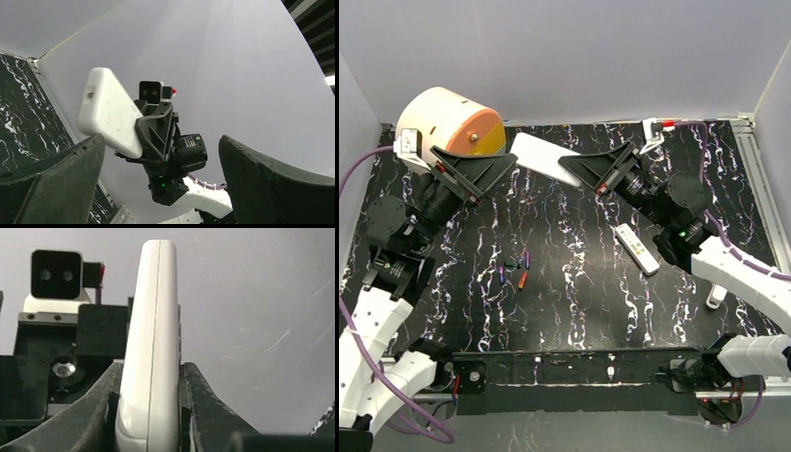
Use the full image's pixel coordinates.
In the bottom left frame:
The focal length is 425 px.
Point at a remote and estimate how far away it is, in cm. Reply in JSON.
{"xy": [148, 377], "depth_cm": 12.1}
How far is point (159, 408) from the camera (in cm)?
11.2
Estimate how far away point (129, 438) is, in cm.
10.7
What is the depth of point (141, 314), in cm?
14.8
